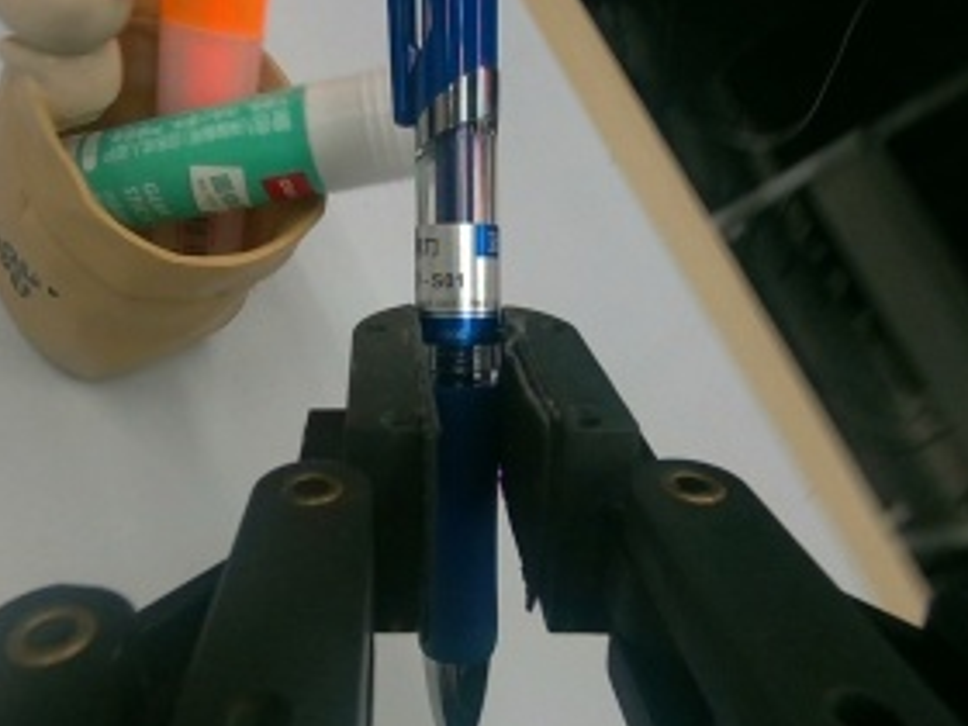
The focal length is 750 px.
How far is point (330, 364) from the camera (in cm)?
25.8
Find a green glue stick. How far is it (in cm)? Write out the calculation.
Pixel: (233, 164)
Opposite edges: (229, 104), (251, 205)
Span in the image = √((251 − 229)² + (205 − 104)²) = 103 px
Actual span ≈ 2.3 cm
Depth = focal length × actual span / span in the image = 750 × 2.3 / 103 = 16.7 cm
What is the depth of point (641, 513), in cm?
6.4
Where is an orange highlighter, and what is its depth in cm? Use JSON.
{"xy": [219, 1], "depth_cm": 17.1}
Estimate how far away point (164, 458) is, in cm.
21.6
